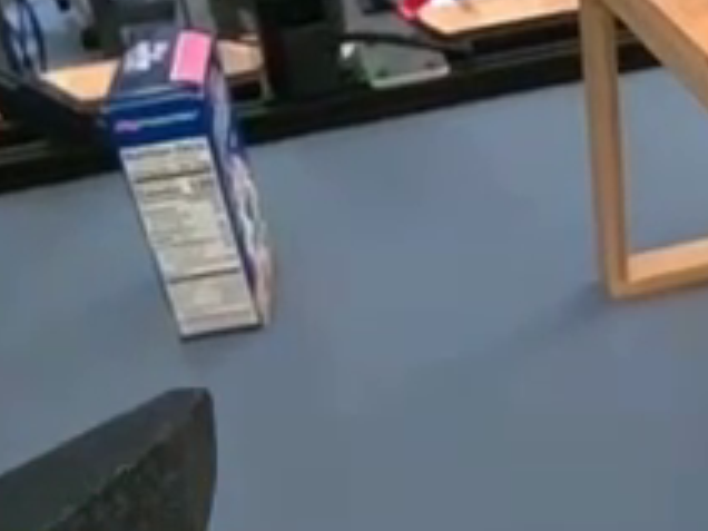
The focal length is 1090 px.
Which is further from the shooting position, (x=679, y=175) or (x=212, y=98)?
(x=679, y=175)

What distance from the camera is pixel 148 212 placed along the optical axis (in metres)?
0.49

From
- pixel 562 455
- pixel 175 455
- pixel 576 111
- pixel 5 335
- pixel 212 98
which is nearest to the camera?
pixel 175 455

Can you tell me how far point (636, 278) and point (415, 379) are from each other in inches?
4.39

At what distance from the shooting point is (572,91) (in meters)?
0.69

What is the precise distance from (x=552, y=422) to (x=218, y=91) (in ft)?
0.68

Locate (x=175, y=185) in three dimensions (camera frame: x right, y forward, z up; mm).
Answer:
(-74, 479, 34)

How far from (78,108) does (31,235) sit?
0.295ft

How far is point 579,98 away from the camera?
0.68 meters

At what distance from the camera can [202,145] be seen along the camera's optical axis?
1.541 ft

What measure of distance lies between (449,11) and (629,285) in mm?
367

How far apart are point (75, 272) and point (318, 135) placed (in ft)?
0.59

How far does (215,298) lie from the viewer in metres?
0.51

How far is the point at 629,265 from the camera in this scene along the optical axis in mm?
485

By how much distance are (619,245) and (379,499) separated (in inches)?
6.31

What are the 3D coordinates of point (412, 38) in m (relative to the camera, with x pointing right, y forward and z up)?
(0.040, 0.701, 0.146)

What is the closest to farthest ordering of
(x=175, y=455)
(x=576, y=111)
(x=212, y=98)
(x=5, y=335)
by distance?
(x=175, y=455), (x=212, y=98), (x=5, y=335), (x=576, y=111)

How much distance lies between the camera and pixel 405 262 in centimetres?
55.1

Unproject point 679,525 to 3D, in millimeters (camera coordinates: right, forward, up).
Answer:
(116, 375, -93)

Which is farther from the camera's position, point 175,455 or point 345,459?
point 345,459

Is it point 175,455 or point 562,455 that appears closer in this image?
point 175,455

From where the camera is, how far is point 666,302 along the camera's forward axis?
0.48m

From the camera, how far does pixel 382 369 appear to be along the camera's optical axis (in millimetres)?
481
